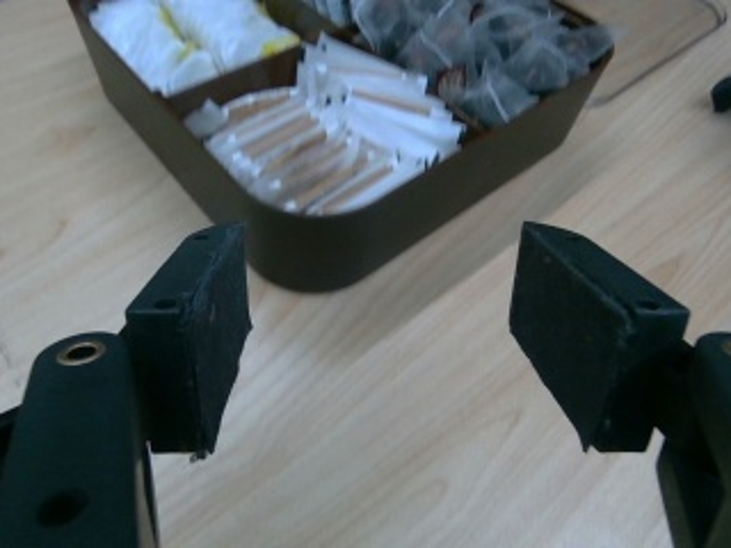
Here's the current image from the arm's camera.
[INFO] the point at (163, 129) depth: 25.2 centimetres.
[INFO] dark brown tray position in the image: (343, 243)
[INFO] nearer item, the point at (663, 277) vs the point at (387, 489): The point at (387, 489).
